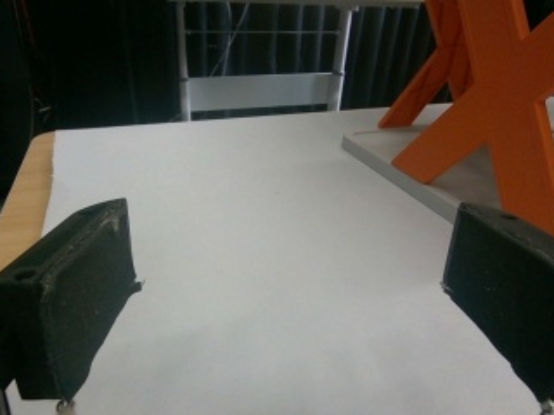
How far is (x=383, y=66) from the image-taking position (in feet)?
7.440

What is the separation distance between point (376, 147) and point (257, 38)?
69.23 inches

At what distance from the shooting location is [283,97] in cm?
181.0

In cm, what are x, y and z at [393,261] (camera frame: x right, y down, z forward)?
(6.5, 3.1, 21.5)

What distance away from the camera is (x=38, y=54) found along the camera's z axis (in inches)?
57.11

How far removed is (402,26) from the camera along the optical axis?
218.6 cm

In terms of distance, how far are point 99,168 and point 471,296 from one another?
0.286m

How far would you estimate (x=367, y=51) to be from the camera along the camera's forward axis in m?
2.192

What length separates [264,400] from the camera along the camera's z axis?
139 millimetres

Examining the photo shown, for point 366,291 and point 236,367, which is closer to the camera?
point 236,367

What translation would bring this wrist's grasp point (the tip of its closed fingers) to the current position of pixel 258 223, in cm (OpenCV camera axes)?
(-1.5, 0.3, 12.8)

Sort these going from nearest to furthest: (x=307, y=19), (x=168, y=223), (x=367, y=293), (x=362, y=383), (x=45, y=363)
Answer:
(x=45, y=363), (x=362, y=383), (x=367, y=293), (x=168, y=223), (x=307, y=19)

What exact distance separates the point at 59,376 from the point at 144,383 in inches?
3.38

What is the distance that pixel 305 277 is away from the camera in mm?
200

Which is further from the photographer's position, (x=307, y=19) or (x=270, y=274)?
(x=307, y=19)

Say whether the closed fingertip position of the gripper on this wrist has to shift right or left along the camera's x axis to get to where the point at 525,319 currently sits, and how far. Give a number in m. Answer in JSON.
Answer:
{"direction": "right", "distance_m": 0.047}

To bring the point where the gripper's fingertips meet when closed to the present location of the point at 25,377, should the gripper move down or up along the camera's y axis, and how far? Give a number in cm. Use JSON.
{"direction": "down", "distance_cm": 2.3}

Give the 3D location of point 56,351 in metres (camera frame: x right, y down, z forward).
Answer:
(-0.039, 0.026, 0.064)

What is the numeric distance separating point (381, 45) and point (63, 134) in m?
2.190

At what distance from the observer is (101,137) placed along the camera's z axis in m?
0.360

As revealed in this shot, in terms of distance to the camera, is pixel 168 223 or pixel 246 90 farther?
pixel 246 90

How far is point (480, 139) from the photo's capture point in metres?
0.227

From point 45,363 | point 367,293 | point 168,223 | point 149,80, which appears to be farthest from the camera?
point 149,80

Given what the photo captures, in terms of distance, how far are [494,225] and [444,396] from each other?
0.090 meters

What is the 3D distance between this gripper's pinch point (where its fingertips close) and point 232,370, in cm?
7.0

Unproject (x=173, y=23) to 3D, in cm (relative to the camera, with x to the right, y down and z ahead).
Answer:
(-45.2, -80.6, 161.3)

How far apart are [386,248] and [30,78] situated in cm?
149.3
